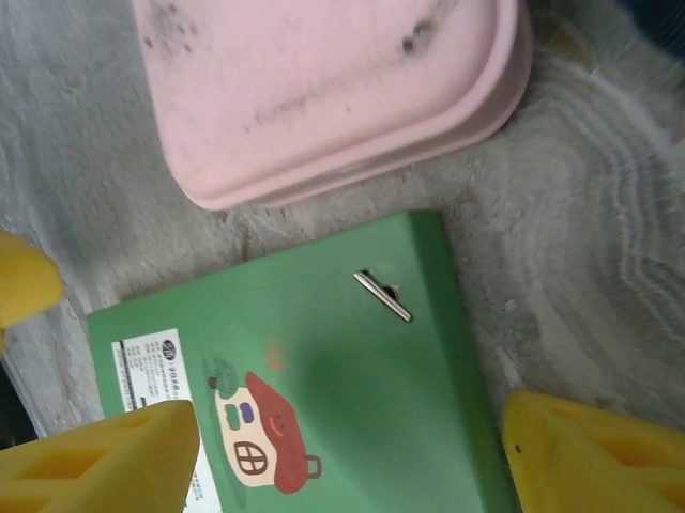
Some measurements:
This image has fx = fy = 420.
Straight-line distance, the point at 286,497 to the green booklet at 344,374: 45 mm.
The estimated depth of the point at 286,497 from the camera is 116 mm.
The camera depth at the point at 69,376 is 207 mm.
The point at 274,466 and the point at 663,298 are 103 mm apart.
From where the picture was taken, the green booklet at 344,374 is about 101 mm away.
From the point at 192,144 to the point at 69,376 it is 170 mm.
The distance between the camera and the point at 258,251 comes out to 135 mm.
In the real scene, the point at 116,31 and the point at 258,251 are separated by 107 mm, point to point.
